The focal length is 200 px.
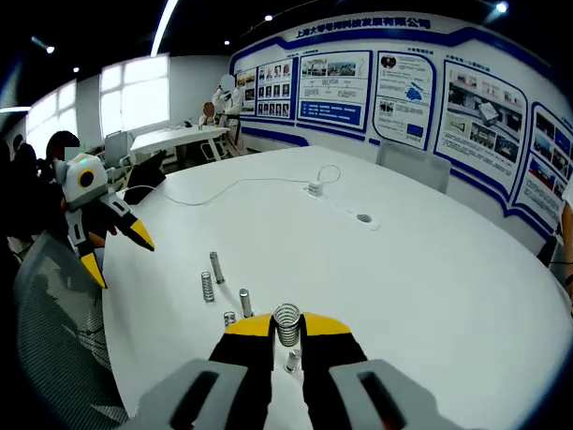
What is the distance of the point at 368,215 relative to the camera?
1.612 feet

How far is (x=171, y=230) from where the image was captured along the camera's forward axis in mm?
395

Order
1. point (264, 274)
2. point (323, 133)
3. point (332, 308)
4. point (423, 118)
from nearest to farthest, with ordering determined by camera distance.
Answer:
point (332, 308)
point (264, 274)
point (423, 118)
point (323, 133)

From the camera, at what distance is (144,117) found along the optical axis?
3.113 m

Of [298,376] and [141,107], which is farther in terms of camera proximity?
[141,107]

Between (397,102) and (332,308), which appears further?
(397,102)

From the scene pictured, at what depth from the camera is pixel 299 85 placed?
8.251 feet

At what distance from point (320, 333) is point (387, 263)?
31.9 cm

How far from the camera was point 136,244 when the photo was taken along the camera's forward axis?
34.2 cm

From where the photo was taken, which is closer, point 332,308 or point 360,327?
point 360,327

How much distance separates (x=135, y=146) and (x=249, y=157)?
1.831 m

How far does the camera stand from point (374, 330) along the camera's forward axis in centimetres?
22.1

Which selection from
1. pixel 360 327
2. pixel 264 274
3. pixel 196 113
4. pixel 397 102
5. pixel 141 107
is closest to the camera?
pixel 360 327

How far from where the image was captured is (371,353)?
7.48 inches

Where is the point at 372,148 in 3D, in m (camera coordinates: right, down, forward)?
(1.000, -0.787, 2.073)

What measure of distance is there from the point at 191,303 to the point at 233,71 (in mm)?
5054

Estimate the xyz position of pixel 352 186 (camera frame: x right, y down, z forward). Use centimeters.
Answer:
(23.0, -9.9, 65.8)

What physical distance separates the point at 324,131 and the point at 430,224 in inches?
92.81

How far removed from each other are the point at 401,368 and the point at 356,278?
6.78 inches

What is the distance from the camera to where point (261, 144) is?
375.2 cm

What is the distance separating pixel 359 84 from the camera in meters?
1.839

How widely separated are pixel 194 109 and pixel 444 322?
5.060 meters

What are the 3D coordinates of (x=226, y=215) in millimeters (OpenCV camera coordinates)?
(-145, 2, 460)
